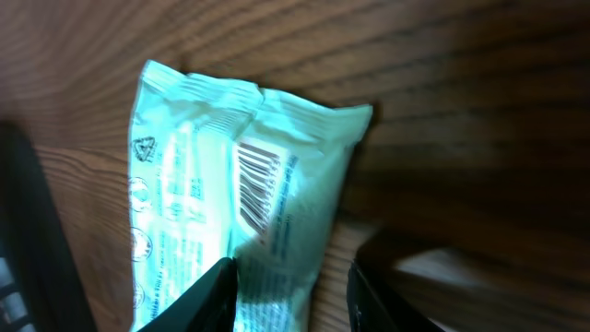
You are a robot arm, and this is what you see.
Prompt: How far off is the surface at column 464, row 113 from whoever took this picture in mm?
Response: Approx. 67 mm.

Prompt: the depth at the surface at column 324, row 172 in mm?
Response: Approx. 75 mm.

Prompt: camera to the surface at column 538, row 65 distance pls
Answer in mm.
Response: Approx. 58 mm.

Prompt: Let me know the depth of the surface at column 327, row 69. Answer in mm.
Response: Approx. 84 mm.

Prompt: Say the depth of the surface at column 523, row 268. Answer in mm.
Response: Approx. 69 mm.

